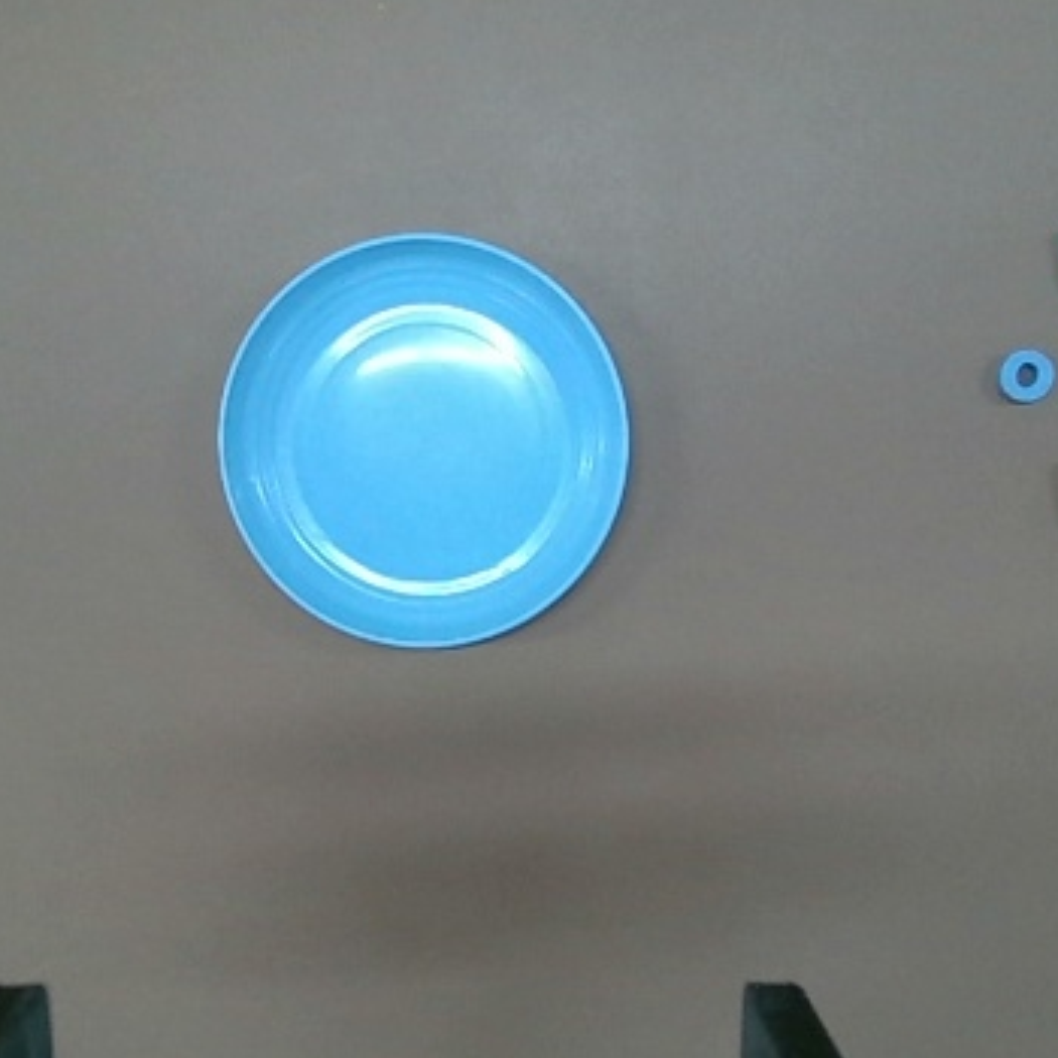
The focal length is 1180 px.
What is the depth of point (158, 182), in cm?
57.5
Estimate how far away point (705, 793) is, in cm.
59.3
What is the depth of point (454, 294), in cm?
56.5
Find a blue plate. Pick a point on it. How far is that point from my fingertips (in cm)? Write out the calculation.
Where the fingertips would meet: pixel (401, 1009), depth ≈ 16.4 cm
Blue plate: pixel (421, 430), depth ≈ 57.7 cm
Forward = object depth − fingertip depth = 57.7 − 16.4 = 41.3 cm
Right of the fingertips ≈ -1.6 cm
Down from the fingertips ≈ -12.9 cm
Total distance = √(forward² + right² + down²) = √(41.3² + (-1.6)² + (-12.9)²) = 43.3 cm
